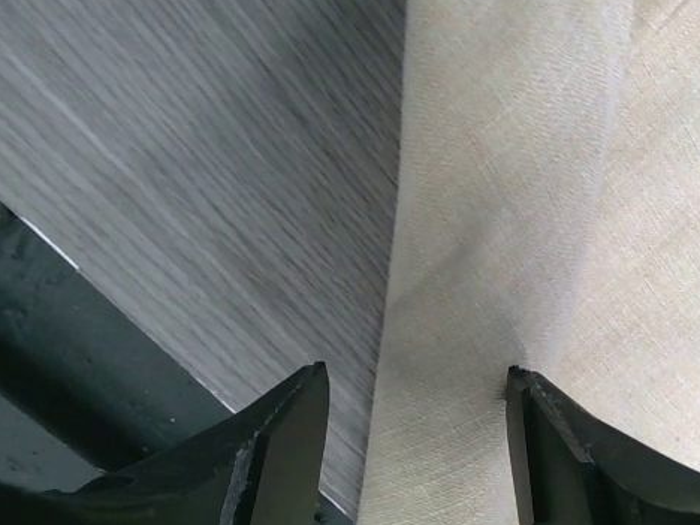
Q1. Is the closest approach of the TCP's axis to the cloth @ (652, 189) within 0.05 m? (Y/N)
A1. N

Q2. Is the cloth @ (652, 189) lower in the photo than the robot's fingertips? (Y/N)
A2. N.

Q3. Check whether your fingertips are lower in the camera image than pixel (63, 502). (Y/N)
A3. N.

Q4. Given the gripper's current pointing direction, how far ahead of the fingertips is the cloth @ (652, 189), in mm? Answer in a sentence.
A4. The remaining forward travel before the fingers are even with the cloth @ (652, 189) is 63 mm.

